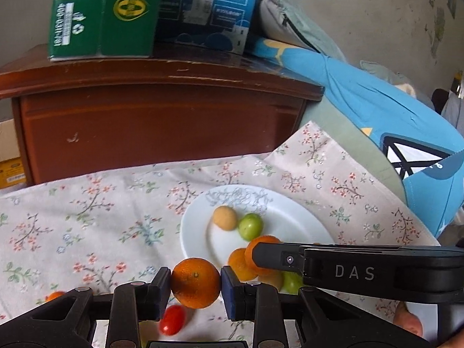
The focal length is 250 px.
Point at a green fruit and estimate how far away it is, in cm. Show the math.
Position in the image: (250, 226)
Opposite edges: (239, 233), (262, 219)
Size in pixels = √((262 - 239)² + (233 - 219)²) = 27 px
True size ≈ 3.0 cm
Distance from the camera = focal length · true size / size in pixels = 250 · 3.0 / 27 = 27.8 cm
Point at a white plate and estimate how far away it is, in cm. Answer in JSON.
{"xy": [286, 220], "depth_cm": 33.8}
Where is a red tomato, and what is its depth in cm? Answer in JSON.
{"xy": [172, 324], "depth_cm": 19.8}
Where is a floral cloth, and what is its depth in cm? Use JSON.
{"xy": [102, 230], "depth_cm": 27.1}
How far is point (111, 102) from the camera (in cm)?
26.7
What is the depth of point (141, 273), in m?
0.24
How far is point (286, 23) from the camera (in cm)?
37.0
